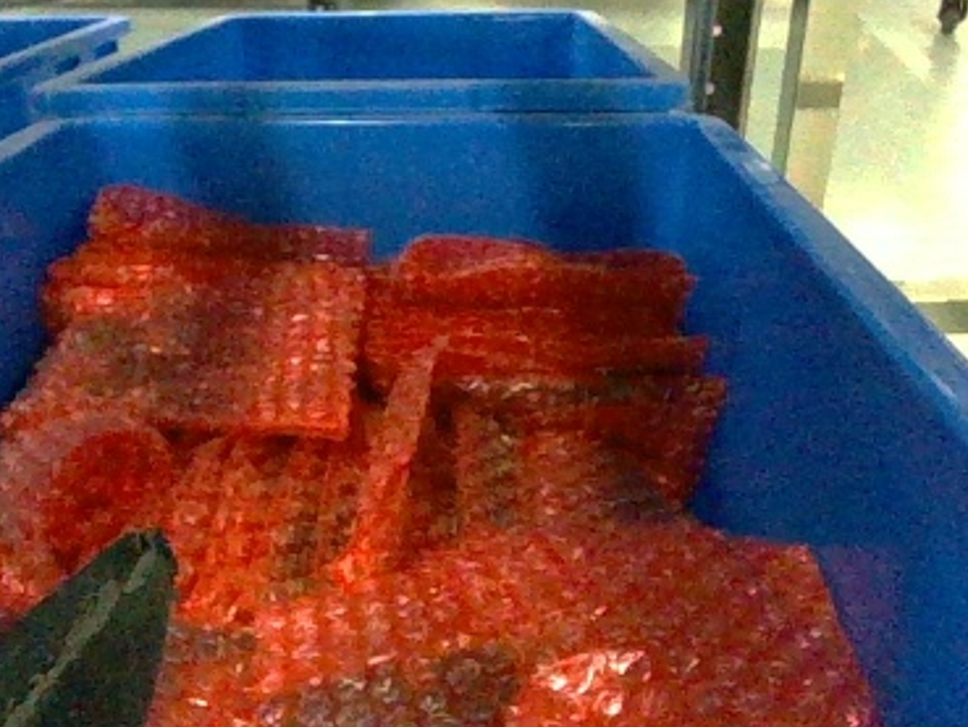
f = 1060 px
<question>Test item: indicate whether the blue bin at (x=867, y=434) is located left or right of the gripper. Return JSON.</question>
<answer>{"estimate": "right"}</answer>
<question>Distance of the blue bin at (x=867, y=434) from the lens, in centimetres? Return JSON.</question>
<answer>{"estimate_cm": 28.6}</answer>
